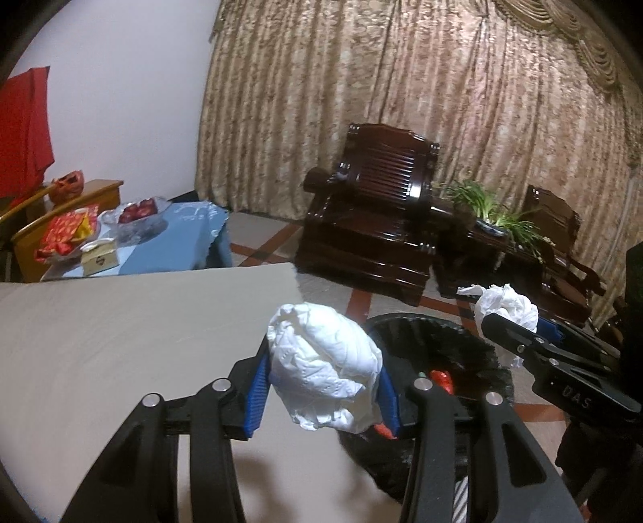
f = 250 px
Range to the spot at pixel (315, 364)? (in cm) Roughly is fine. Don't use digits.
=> nine centimetres
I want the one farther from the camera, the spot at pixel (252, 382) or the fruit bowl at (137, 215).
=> the fruit bowl at (137, 215)
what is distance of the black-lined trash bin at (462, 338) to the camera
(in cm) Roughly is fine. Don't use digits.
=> forty-four centimetres
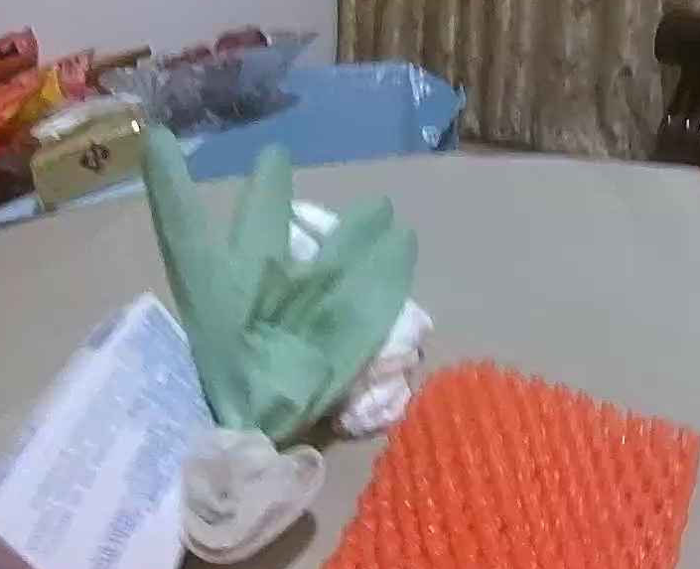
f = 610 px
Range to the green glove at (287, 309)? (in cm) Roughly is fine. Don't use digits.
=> twenty-one centimetres
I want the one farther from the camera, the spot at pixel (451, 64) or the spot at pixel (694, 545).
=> the spot at pixel (451, 64)
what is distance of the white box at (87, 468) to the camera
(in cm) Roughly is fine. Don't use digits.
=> fifteen centimetres
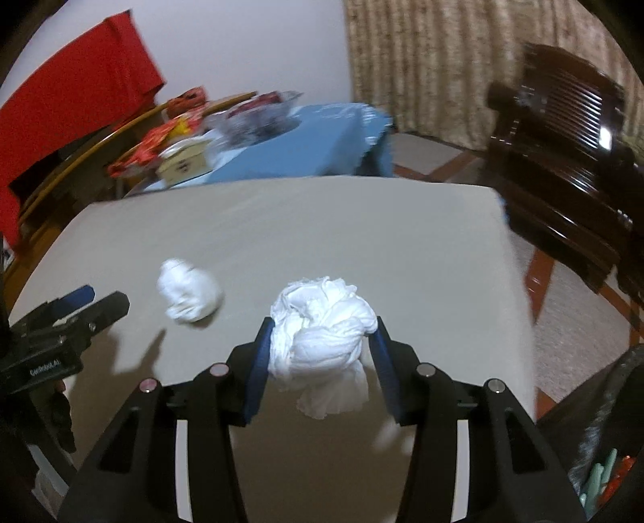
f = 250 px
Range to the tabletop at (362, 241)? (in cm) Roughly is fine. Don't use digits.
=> twenty-three centimetres
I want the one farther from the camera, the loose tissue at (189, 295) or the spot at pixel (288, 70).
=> the spot at pixel (288, 70)
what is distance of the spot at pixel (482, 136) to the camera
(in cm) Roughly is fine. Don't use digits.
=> one hundred thirty-five centimetres
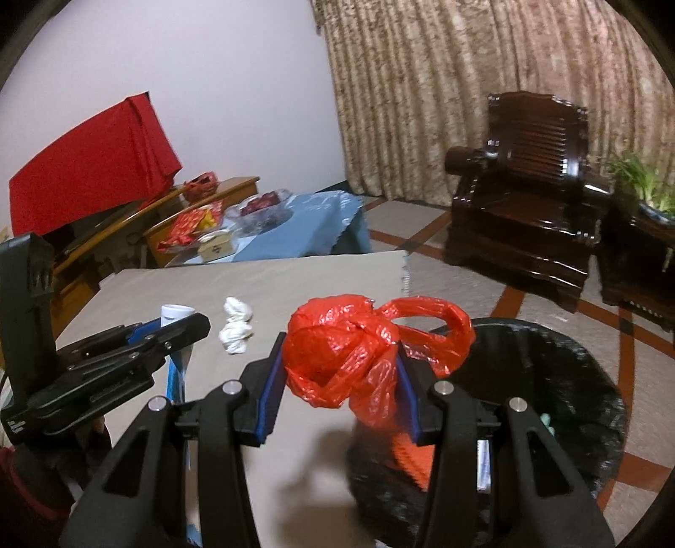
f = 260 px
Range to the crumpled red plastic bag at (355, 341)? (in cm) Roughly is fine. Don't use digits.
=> eleven centimetres
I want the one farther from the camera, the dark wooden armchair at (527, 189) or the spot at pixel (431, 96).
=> the spot at pixel (431, 96)
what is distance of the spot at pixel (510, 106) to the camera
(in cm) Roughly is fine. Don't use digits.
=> one hundred eight centimetres
